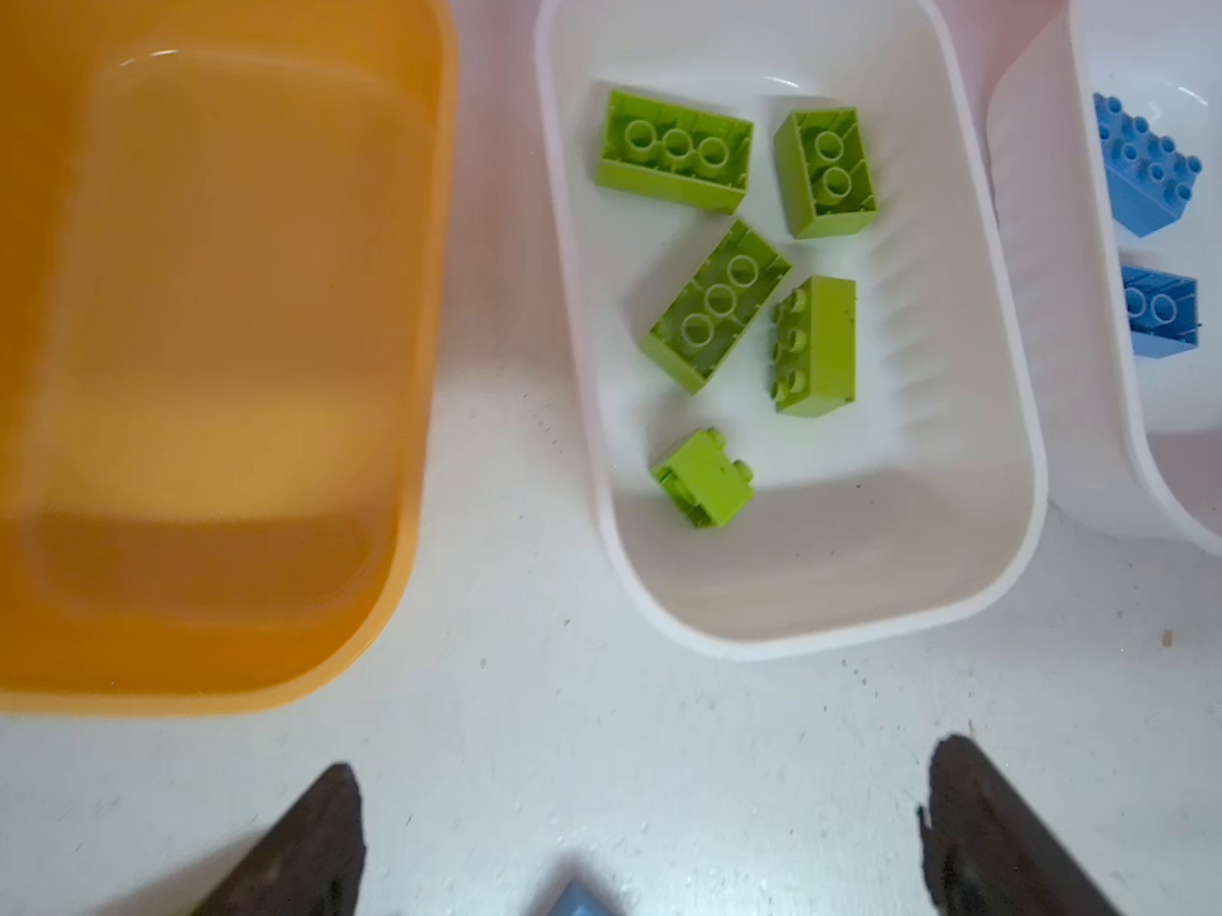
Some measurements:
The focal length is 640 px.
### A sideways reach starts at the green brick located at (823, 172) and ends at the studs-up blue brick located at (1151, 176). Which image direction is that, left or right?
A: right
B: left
A

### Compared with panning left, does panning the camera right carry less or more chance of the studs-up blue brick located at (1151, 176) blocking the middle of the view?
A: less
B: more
B

